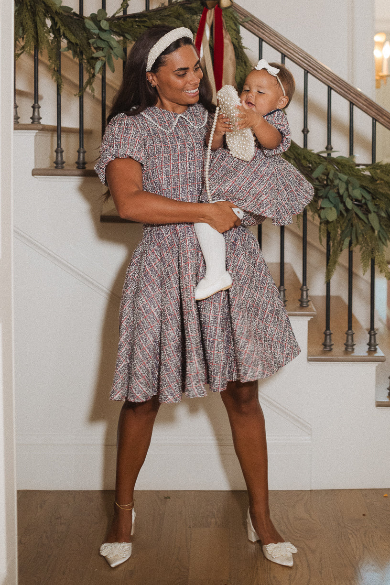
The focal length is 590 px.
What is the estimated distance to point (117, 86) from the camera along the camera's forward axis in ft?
10.5

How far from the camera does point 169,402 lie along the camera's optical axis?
1711mm

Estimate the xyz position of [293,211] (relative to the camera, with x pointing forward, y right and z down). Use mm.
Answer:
(1762, 294, -242)

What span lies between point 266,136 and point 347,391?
109 cm

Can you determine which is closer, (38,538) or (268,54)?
(38,538)

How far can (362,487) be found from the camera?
228cm

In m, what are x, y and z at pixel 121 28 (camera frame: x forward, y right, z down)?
(2.04, -0.25, -0.91)

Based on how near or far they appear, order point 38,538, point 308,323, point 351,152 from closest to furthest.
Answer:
point 38,538 → point 351,152 → point 308,323

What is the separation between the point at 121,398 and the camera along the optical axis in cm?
176

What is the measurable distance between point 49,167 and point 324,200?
1299 mm

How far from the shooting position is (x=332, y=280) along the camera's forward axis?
320cm

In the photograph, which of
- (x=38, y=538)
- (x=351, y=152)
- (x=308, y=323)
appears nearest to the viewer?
(x=38, y=538)

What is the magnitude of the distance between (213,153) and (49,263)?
82cm

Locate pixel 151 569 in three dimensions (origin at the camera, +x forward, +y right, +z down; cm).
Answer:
(177, -13, 83)

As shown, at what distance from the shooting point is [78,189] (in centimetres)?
215

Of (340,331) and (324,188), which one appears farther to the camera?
(340,331)

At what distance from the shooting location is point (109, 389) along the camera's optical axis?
2.24 metres

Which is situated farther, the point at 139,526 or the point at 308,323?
the point at 308,323

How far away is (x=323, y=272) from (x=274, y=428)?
121cm

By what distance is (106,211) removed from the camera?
2248mm

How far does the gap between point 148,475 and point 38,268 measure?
2.96 feet

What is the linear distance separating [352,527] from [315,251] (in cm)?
160

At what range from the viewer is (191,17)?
2.07 meters
